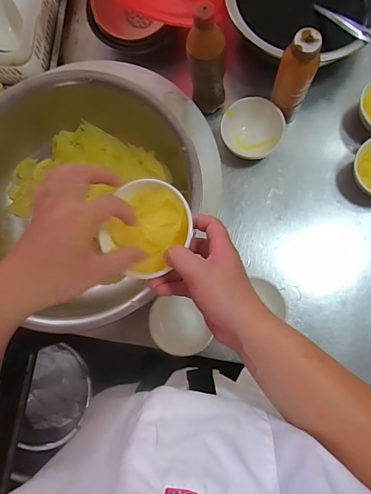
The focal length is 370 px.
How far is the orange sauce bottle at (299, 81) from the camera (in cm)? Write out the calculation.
Edge pixels: (318, 30), (281, 111)
Real size ≈ 14.8 cm
Apparent size = √((318 − 281)² + (111 − 30)²) = 89 px
Depth = focal length × real size ÷ apparent size = 370 × 14.8 ÷ 89 = 61.5 cm
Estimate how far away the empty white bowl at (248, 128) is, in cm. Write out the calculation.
Edge pixels: (220, 127), (285, 127)
Real size ≈ 11.8 cm
Apparent size = 285 − 220 = 65 px
Depth = focal length × real size ÷ apparent size = 370 × 11.8 ÷ 65 = 67.2 cm
